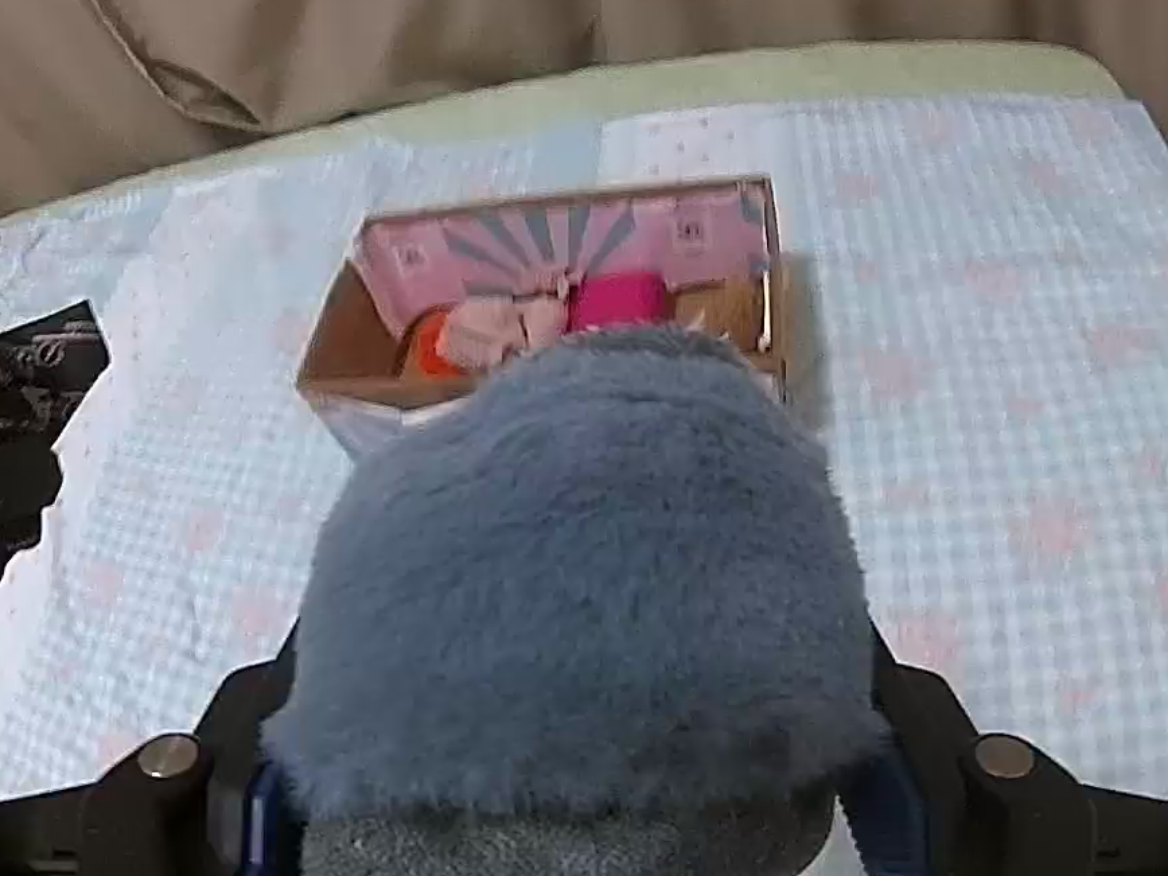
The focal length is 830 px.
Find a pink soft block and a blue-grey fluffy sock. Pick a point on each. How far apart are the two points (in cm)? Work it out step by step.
Pink soft block: pixel (618, 299), depth ≈ 58.9 cm
Blue-grey fluffy sock: pixel (573, 719), depth ≈ 7.1 cm
Difference in the image plane ≈ 9.5 cm
Depth difference = 58.9 - 7.1 = 51.8 cm
Total distance = √(difference in the image plane² + depth difference²) = √(9.5² + 51.8²) = 52.7 cm
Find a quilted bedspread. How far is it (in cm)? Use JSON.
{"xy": [1082, 463], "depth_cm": 45.2}
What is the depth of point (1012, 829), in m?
0.062
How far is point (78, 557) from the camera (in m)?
0.610
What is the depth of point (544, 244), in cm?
61.9
